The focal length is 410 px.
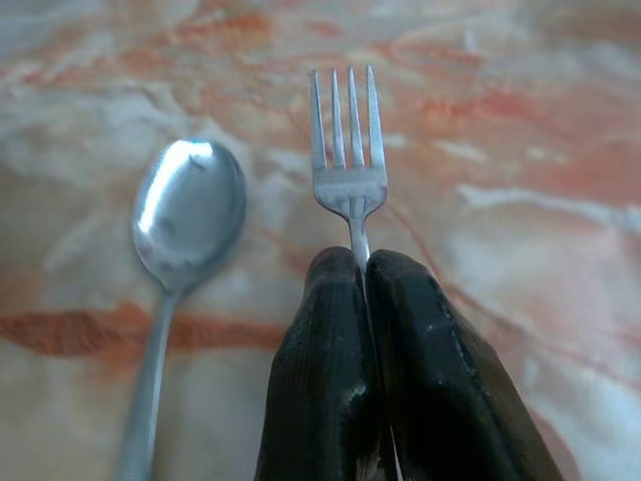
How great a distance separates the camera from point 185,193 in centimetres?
13.7

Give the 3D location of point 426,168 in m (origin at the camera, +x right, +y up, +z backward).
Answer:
(0.041, 0.026, -0.159)

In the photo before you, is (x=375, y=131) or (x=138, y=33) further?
(x=138, y=33)

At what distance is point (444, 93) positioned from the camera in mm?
195

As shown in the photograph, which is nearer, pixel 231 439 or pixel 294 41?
pixel 231 439

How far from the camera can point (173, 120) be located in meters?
0.189

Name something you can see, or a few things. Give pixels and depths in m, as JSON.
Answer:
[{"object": "slim silver metal fork", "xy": [351, 184], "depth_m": 0.133}, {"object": "spoon", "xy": [184, 216], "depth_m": 0.133}]

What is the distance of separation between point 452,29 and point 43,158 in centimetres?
22.4

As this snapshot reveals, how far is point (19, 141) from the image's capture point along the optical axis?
18.3cm

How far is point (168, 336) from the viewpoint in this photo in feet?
0.385

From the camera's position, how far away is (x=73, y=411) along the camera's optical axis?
0.106 meters

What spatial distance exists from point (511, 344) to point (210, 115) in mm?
156

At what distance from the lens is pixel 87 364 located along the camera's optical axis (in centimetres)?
11.4

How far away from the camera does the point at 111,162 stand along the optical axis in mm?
170

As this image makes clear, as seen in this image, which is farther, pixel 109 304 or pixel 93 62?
pixel 93 62

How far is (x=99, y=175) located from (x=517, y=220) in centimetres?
16.2

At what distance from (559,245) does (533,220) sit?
0.012m

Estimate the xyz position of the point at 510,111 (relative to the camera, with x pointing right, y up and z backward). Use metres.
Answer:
(0.086, 0.056, -0.184)
